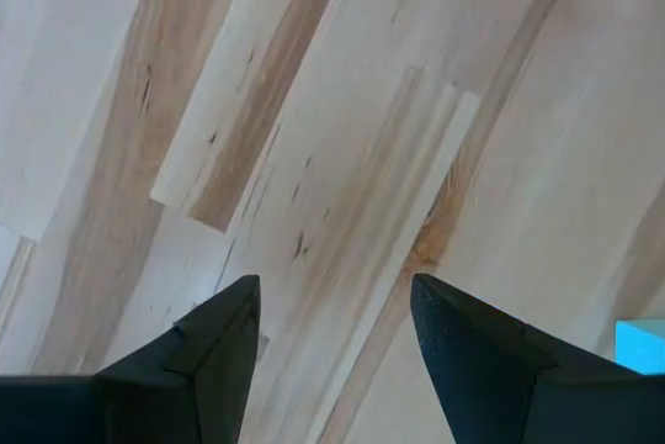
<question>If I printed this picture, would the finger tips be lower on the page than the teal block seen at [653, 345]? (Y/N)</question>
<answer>N</answer>
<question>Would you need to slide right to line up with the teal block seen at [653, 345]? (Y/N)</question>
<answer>Y</answer>
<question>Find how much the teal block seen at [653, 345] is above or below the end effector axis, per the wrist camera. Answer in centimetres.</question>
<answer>5.2 down</answer>
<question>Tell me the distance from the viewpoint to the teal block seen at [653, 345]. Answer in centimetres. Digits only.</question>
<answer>17.1</answer>
